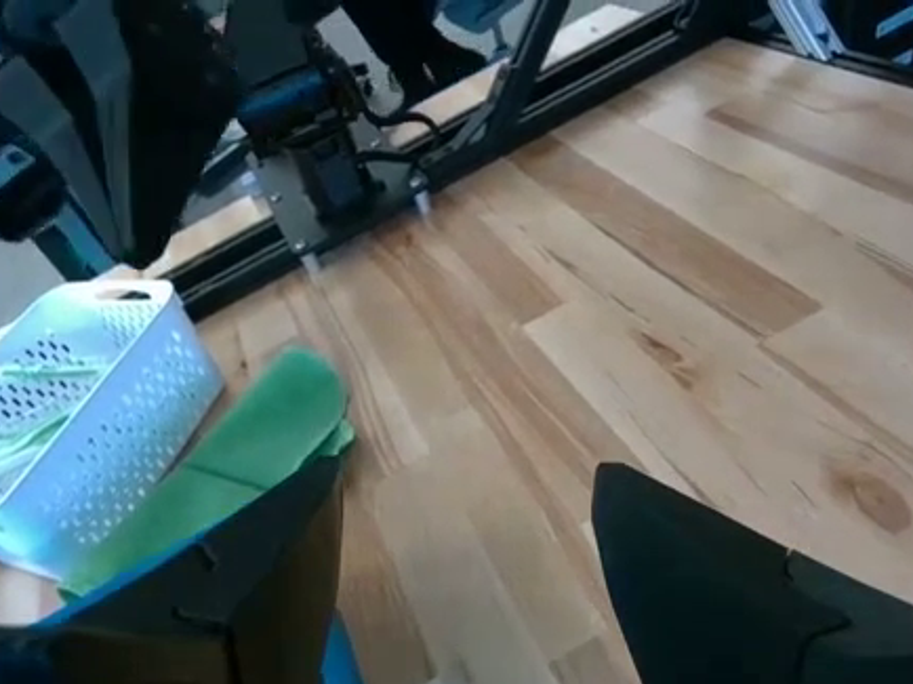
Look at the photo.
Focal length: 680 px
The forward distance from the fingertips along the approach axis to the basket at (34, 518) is 224 millimetres.
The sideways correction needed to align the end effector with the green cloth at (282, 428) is 91 millimetres to the left.
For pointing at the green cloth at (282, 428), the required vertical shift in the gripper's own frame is down.
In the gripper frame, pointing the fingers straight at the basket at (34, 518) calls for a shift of 215 millimetres to the left and 138 millimetres down.
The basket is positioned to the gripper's left.
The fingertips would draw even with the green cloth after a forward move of 297 millimetres.
